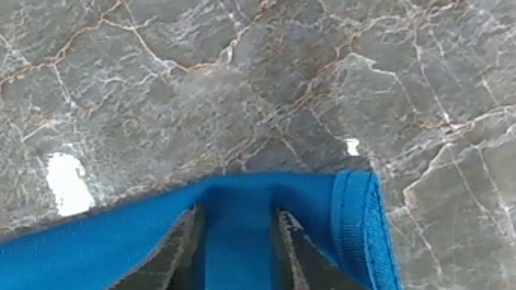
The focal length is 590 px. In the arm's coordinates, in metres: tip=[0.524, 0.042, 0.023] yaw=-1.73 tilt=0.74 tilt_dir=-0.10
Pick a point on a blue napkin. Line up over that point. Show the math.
Blue napkin: pixel (21, 284)
Going straight down, the gripper lands at: (237, 223)
Offset right in the image ≈ -0.058 m
Offset up in the image ≈ -0.017 m
Image right, in the arm's axes = (cos(yaw), sin(yaw)) = (cos(-1.73), sin(-1.73)) = (-0.159, -0.987)
Image up, in the arm's axes = (-sin(yaw), cos(yaw)) = (0.987, -0.159)
Move = offset right × image right + offset up × image up = -0.058 × (-0.159, -0.987) + (-0.017) × (0.987, -0.159) = (-0.008, 0.060) m
Target = tip + move = (0.524, 0.042) + (-0.008, 0.060) = (0.516, 0.102) m
Distance to move = √((-0.008)² + 0.060²) = 0.061 m
Lined up already (within 0.02 m)? 0.061 ≥ 0.02, so no
